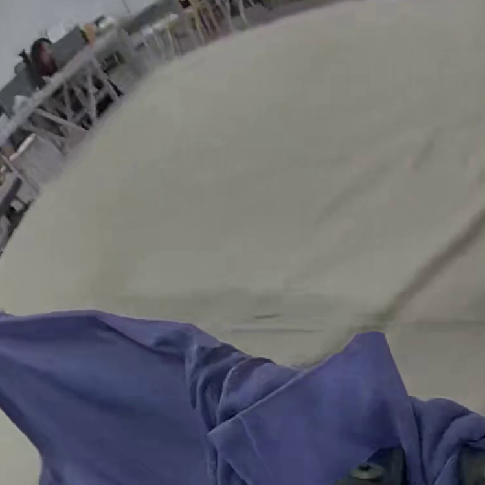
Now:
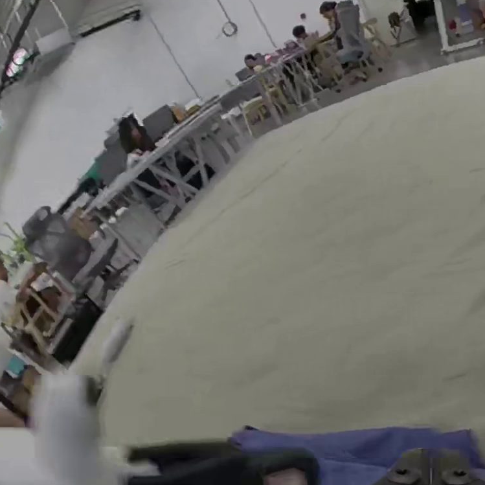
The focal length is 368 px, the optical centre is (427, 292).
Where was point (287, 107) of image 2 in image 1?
[214, 23]
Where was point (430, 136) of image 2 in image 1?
[301, 96]
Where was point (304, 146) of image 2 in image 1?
[184, 89]
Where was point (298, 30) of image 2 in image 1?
out of view
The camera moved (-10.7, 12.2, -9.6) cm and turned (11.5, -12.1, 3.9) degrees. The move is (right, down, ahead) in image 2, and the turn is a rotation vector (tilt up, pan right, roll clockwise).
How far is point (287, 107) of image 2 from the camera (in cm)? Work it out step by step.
Same point in image 1: (214, 23)
Lens distortion: too large to triangulate
Estimated depth ≈ 460.2 cm
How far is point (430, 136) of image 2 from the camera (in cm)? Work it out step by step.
Same point in image 1: (301, 96)
Lens distortion: too large to triangulate
Estimated depth ≈ 70.5 cm
